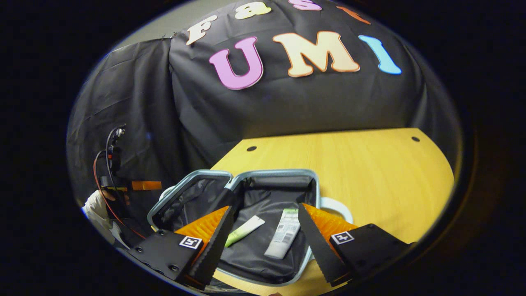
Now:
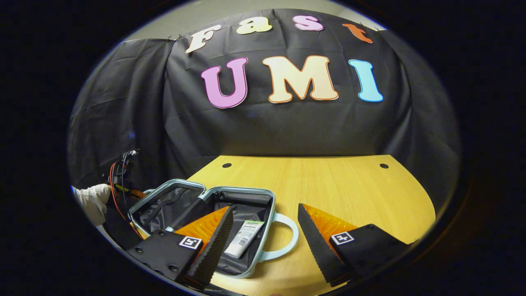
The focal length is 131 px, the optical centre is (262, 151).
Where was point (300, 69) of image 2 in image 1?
[314, 43]
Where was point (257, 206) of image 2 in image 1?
[294, 191]
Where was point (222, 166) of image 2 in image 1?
[247, 150]
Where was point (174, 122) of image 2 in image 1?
[189, 113]
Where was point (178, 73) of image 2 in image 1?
[183, 64]
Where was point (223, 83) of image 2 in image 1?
[235, 64]
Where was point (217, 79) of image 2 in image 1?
[227, 61]
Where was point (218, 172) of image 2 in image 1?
[243, 157]
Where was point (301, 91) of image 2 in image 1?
[321, 63]
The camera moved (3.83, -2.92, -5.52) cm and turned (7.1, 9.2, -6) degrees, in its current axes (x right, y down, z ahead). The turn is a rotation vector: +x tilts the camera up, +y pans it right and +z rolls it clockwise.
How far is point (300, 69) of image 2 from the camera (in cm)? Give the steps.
Same point in image 1: (314, 43)
Lens distortion: too large to triangulate
Depth: about 52.7 cm
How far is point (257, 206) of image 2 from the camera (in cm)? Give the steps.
Same point in image 1: (294, 191)
Lens distortion: too large to triangulate
Depth: about 36.4 cm
